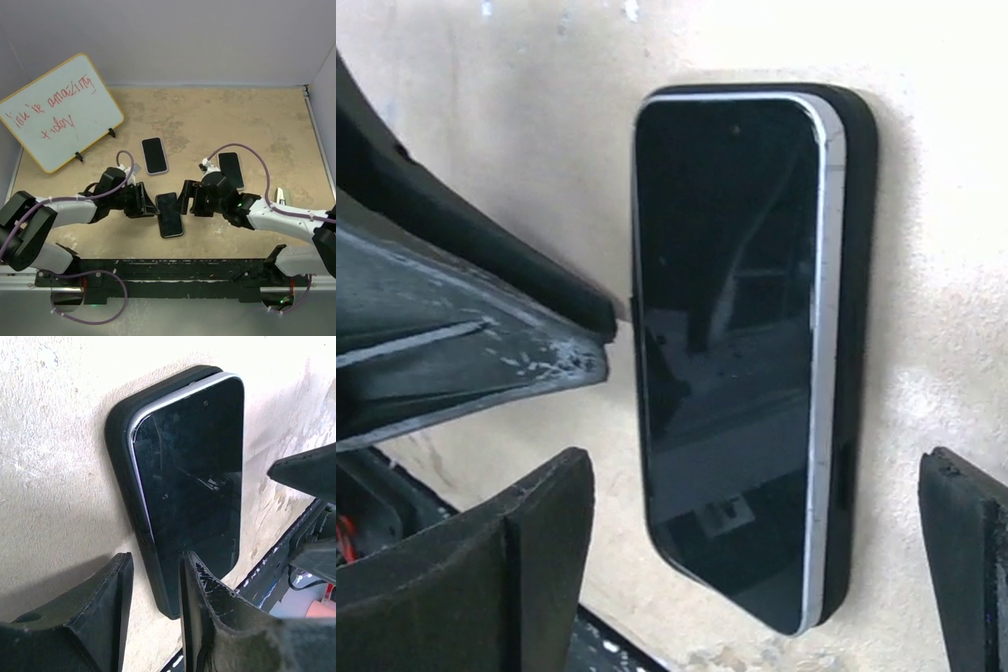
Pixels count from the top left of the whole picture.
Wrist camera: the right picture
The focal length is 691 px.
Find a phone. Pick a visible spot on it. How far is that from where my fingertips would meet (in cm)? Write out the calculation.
Where the fingertips would meet: pixel (756, 462), depth ≈ 15.0 cm
Phone: pixel (729, 317), depth ≈ 18.6 cm
Forward = object depth - fingertip depth = 18.6 - 15.0 = 3.6 cm
Right of the fingertips ≈ -0.8 cm
Down from the fingertips ≈ -3.5 cm
Distance = √(forward² + right² + down²) = √(3.6² + (-0.8)² + (-3.5)²) = 5.1 cm
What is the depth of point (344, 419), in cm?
18.5
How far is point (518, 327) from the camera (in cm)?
18.5
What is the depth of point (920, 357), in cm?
17.2
